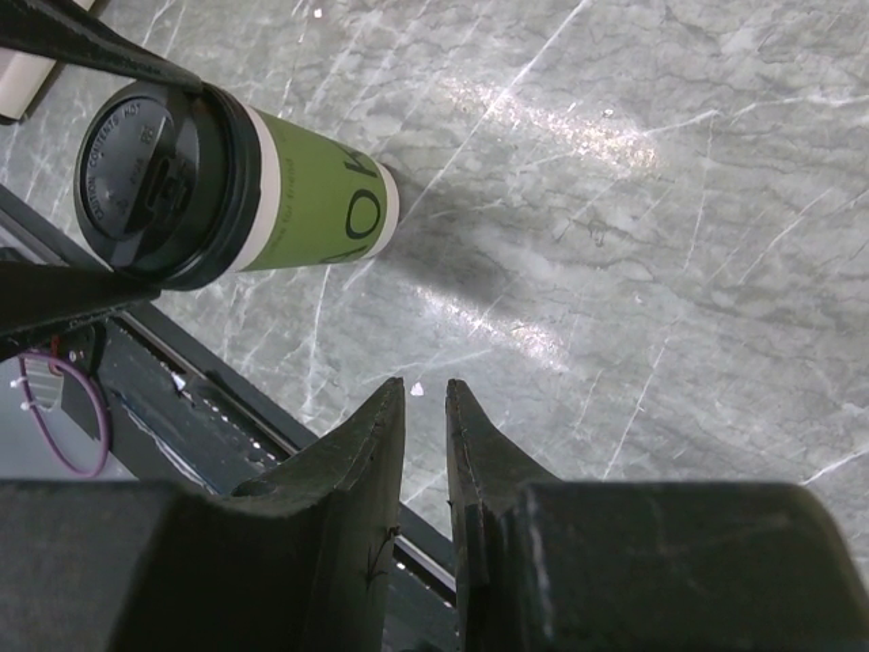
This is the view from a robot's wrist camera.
Input: Where does the black lid at pixel (167, 170) sit, left or right, with respect to the gripper?
Output: Left.
Input: Still short of the green paper cup at pixel (204, 186) after the jaws advance 0.036 m straight ahead? Answer yes or no.
Output: Yes.
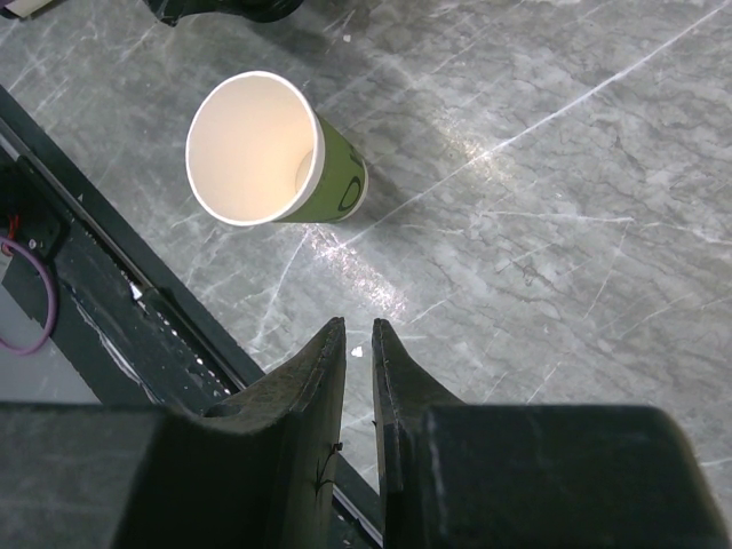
Input: Where does the green paper cup at pixel (265, 160) sit, left or right, with respect to the gripper?
Output: Left.
Input: Still short of the green paper cup at pixel (265, 160) after the jaws advance 0.41 m straight ahead? Answer yes or no.
Output: No.
